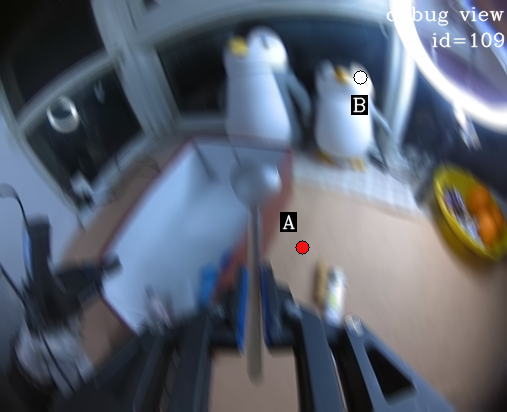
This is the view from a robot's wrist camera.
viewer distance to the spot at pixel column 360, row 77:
9.1 inches
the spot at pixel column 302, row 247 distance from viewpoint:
11.3 inches
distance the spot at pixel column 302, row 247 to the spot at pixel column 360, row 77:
12.3 inches
